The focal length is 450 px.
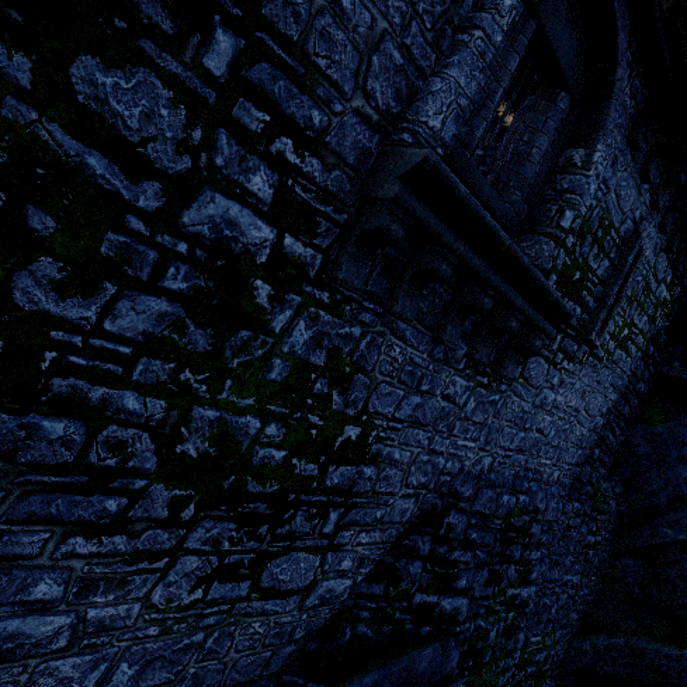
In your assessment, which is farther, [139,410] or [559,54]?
[559,54]

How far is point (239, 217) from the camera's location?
11.5 ft

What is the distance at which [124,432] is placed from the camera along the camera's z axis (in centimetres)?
363

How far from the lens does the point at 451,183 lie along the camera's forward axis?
12.8ft

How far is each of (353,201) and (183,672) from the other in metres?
5.07

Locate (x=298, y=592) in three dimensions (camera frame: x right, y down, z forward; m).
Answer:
(-0.53, 2.98, 5.74)

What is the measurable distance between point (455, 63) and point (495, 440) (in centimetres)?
582

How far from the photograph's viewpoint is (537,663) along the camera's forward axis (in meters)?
11.1

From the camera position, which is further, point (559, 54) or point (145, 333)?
point (559, 54)

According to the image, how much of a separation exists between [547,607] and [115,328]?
1186 cm

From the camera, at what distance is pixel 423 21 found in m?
3.83

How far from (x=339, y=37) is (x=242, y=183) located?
1427 mm

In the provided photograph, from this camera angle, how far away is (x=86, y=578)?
12.8 ft

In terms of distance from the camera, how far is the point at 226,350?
153 inches

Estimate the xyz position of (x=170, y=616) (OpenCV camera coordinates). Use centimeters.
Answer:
(-163, 258, 462)

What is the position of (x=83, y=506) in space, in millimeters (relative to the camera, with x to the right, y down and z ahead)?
(-1971, 1223, 3665)

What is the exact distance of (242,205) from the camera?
3.49 m

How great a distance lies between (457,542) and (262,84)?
7.06 metres

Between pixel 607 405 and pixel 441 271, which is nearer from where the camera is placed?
pixel 441 271

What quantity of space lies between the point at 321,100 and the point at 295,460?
3483 mm

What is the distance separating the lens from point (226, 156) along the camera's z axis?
10.8 feet

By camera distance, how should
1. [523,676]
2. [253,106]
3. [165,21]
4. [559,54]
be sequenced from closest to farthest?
[165,21] → [253,106] → [559,54] → [523,676]

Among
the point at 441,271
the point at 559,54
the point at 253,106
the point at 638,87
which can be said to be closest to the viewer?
the point at 253,106
